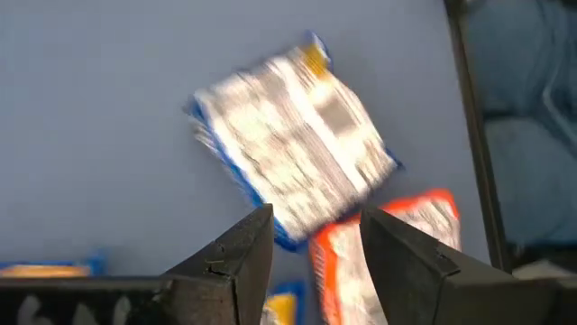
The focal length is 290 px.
**Please tell me whether the surface at (x=455, y=49) or the surface at (x=34, y=69) is farther from the camera. Answer in a sentence.**
It's the surface at (x=455, y=49).

**Which one is closer up, the surface at (x=400, y=149) or the surface at (x=35, y=131)? Answer in a sentence.**
The surface at (x=35, y=131) is in front.

**Range to the surface at (x=175, y=51)? Tell me briefly.**
Depth: 20 centimeters.

**I need to know: is the surface at (x=77, y=27) over 10 centimeters from the camera?**
yes

